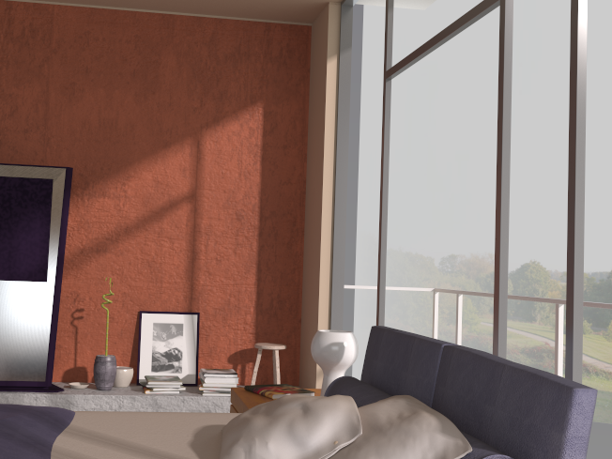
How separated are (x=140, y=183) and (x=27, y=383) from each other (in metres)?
1.70

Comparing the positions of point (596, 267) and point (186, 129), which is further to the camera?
point (596, 267)

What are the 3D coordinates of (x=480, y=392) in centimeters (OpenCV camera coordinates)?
(51, 48, 251)

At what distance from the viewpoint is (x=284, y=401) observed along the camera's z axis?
277 cm

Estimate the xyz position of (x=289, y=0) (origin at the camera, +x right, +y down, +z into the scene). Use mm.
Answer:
(-122, -1687, 6106)

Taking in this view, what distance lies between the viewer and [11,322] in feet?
18.6

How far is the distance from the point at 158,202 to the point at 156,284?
0.64 metres

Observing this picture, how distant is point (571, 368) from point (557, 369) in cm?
162

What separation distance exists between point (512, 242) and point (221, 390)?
17.6m

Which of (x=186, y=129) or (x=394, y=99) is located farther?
(x=394, y=99)

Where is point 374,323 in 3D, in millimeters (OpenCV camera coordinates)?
(1932, 2679, 24008)

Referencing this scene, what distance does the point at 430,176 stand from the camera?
77.1 ft

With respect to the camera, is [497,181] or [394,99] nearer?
[497,181]

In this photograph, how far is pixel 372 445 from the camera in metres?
2.35

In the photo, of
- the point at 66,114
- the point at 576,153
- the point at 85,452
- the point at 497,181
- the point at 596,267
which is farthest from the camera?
the point at 596,267

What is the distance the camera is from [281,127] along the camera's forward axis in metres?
6.60

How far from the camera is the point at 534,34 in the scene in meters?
22.4

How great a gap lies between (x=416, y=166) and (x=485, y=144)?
79.8 inches

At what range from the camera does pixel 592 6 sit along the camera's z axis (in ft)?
71.4

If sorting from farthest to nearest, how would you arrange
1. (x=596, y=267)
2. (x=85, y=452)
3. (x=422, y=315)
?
(x=422, y=315), (x=596, y=267), (x=85, y=452)

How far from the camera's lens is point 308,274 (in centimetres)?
640

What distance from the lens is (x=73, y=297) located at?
20.4 ft

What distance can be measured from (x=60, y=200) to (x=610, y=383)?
18270 millimetres
